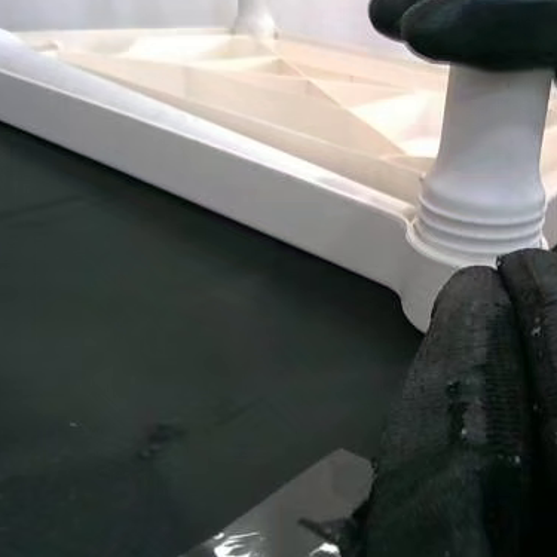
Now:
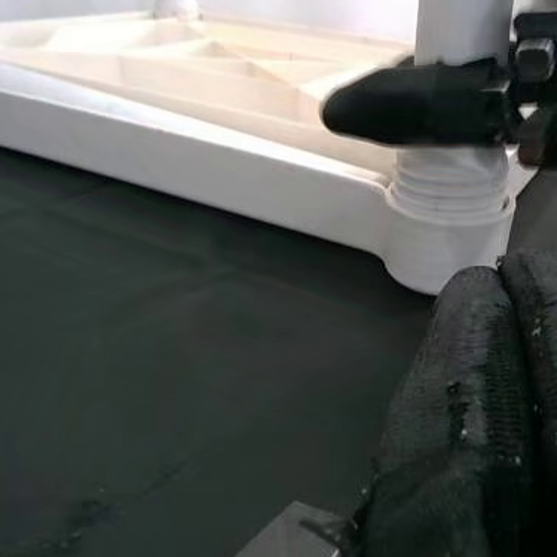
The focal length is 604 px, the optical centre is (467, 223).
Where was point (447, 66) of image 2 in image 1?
moved
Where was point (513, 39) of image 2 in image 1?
moved
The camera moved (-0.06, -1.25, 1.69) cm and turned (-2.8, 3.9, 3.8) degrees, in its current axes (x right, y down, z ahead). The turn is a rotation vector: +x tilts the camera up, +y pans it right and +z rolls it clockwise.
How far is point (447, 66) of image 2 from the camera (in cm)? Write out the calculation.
Same point in image 1: it moved, so can't triangulate
Depth ≈ 21.6 cm
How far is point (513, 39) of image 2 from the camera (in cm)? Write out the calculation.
Same point in image 1: it moved, so can't triangulate
Depth ≈ 22.0 cm
